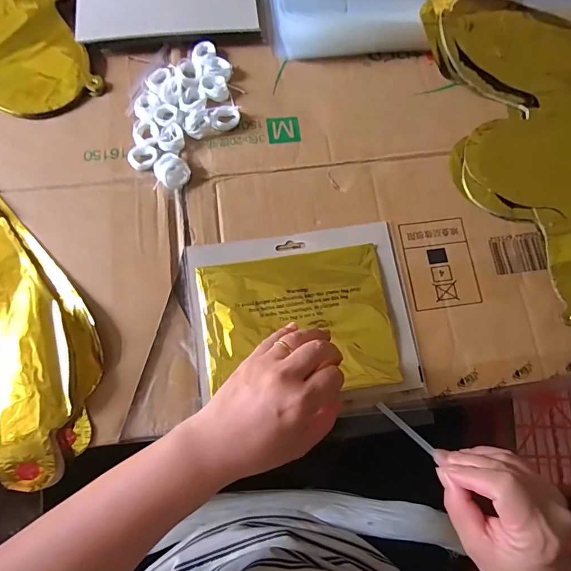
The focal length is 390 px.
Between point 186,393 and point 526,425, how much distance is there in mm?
655

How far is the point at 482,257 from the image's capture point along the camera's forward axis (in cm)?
37.0

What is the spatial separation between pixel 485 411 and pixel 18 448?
0.572 meters

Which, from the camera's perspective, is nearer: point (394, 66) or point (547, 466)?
point (394, 66)

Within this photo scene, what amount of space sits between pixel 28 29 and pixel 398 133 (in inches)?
16.93

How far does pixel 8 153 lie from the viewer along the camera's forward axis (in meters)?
0.445

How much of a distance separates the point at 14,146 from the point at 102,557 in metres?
0.407

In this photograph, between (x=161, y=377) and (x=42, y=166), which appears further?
(x=42, y=166)

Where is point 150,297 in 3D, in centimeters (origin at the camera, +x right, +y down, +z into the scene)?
(-12.2, 1.3, 37.2)

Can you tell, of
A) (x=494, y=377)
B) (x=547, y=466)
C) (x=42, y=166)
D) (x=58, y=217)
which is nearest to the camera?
(x=494, y=377)

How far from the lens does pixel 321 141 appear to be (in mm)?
428

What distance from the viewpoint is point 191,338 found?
1.175 ft

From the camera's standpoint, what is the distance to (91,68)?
0.479 meters

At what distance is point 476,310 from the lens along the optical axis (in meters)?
0.352

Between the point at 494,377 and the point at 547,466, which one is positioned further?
the point at 547,466

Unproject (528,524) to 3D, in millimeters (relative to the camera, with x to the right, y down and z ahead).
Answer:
(151, 148, 212)

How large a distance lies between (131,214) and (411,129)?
11.91 inches

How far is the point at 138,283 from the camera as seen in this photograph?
37.8 cm

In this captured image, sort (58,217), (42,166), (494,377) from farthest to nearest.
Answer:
(42,166)
(58,217)
(494,377)

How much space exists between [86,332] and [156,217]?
12.8 cm

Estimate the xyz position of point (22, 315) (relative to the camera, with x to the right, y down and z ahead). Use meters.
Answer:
(-0.230, 0.029, 0.366)

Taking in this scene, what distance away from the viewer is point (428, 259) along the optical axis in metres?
0.373

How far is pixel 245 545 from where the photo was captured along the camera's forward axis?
37.0cm
